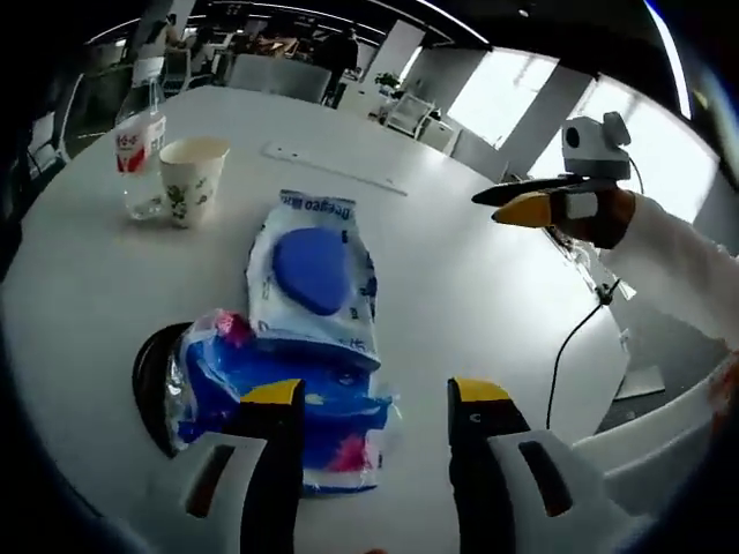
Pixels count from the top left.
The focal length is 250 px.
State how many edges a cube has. A cube has 12 edges.
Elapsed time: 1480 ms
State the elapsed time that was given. The elapsed time is 1480 ms.
Check whether the distance from the camera to the blue packet @ x=303, y=317 is below 8cm. Return a boolean. false
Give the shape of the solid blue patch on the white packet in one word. Oval
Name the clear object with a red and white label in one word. Bottle
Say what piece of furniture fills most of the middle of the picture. A white table
